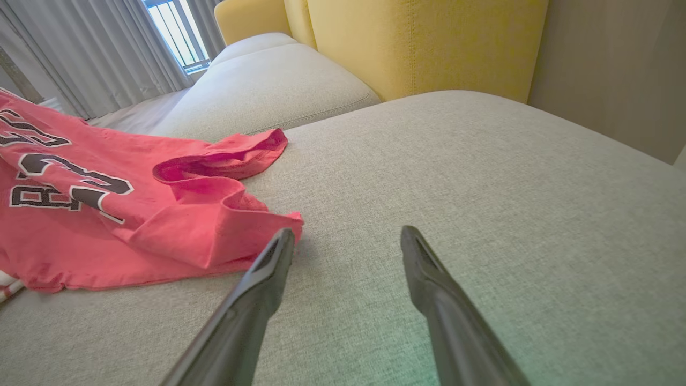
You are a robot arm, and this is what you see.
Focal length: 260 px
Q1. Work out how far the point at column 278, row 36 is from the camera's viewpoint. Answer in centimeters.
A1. Approx. 177.5 centimeters.

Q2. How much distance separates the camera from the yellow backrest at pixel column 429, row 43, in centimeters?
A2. Approx. 46.4 centimeters.

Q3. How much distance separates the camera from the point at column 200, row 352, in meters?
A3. Approx. 0.064 meters.

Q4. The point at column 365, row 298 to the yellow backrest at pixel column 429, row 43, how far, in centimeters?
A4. Approx. 49.4 centimeters.

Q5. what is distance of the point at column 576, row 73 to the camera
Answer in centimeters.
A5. Approx. 47.5 centimeters.

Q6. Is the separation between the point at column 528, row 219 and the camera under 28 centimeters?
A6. Yes.

